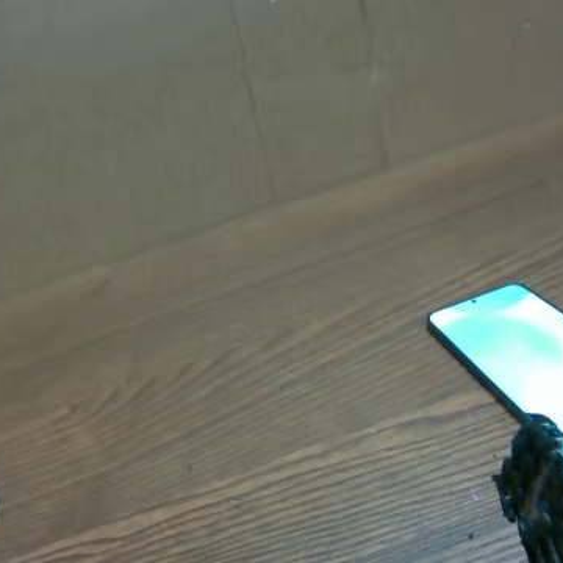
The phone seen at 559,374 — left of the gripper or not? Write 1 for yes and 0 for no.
0
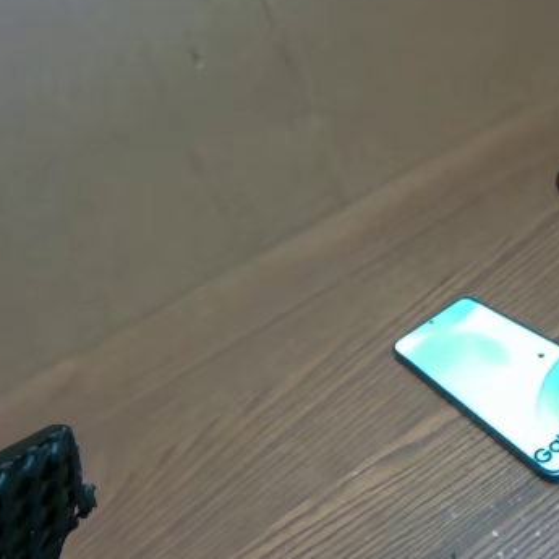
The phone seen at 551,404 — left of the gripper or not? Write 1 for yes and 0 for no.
0
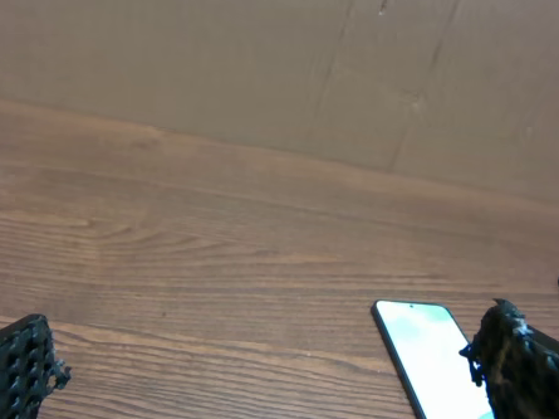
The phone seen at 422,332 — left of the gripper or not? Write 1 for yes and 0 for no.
0
